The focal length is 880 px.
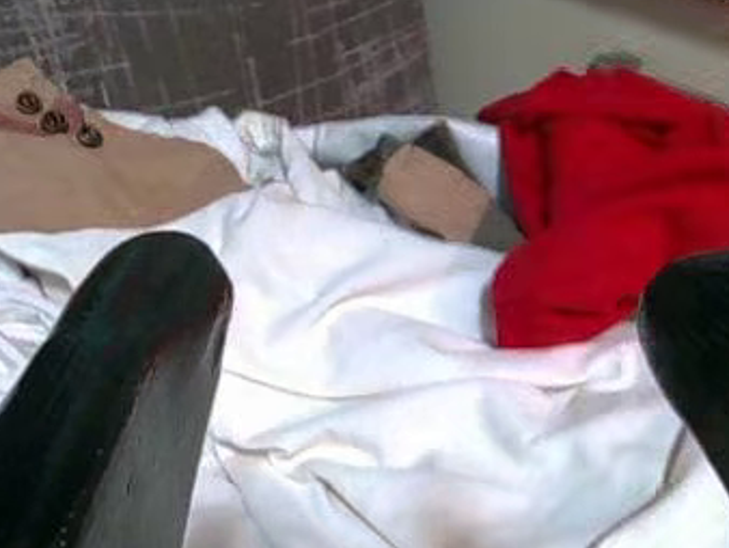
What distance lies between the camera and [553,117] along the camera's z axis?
34.8 centimetres

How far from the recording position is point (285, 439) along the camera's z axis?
26.2 cm

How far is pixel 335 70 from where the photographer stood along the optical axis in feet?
1.666

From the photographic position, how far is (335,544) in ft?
0.767

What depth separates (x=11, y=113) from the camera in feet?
1.113

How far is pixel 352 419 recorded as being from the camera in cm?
26.5

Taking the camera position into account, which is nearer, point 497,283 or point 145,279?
point 145,279

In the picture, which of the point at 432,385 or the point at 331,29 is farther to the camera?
the point at 331,29

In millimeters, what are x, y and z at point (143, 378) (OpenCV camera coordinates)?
(-19, 9, 76)

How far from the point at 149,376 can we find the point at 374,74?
0.462m

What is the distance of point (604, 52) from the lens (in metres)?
0.468

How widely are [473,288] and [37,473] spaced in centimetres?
25.4

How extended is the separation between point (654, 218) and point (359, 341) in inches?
4.10

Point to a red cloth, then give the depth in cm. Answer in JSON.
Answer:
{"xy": [641, 188], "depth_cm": 28.6}

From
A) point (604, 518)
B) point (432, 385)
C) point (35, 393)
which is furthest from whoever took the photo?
point (432, 385)

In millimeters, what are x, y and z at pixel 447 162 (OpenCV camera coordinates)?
(35, -48, 371)

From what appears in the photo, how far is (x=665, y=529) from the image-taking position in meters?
0.212

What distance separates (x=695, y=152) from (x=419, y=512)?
15.8 centimetres
